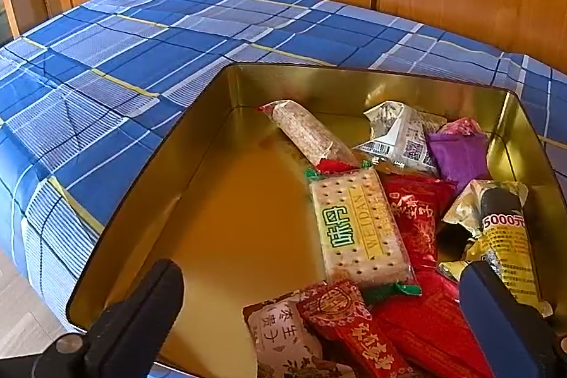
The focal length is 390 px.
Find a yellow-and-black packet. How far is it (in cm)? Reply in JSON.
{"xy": [502, 248], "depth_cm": 20.9}
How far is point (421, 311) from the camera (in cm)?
20.3
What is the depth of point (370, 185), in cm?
26.3
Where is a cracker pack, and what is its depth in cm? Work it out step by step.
Pixel: (360, 229)
Edge pixels: (319, 241), (395, 223)
Span in pixels = √((395 − 319)² + (241 − 223)²) = 78 px
Real span ≈ 4.9 cm
Depth = focal length × real span / span in pixels = 390 × 4.9 / 78 = 24.5 cm
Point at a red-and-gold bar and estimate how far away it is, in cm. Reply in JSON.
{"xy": [363, 339], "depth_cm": 18.2}
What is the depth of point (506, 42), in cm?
54.0
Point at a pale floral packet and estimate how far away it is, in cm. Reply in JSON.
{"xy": [288, 342], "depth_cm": 17.3}
